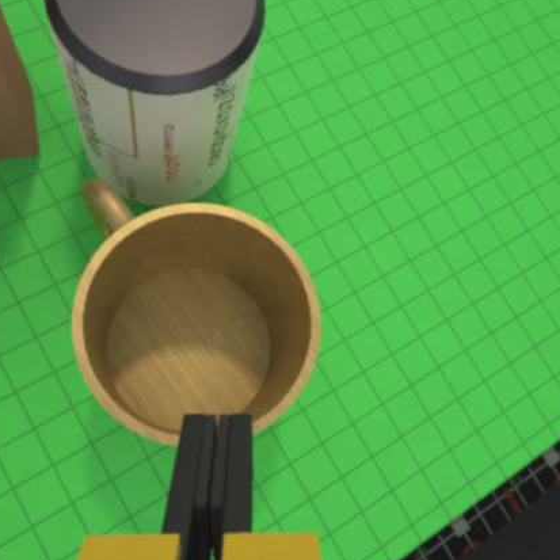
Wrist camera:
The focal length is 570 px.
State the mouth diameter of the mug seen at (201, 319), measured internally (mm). 78
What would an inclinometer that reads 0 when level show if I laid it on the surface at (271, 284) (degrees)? 90
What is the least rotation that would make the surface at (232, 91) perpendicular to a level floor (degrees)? 0
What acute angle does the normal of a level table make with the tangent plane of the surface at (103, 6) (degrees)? 90
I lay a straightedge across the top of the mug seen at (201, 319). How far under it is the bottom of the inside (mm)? 77
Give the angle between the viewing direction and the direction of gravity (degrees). 18
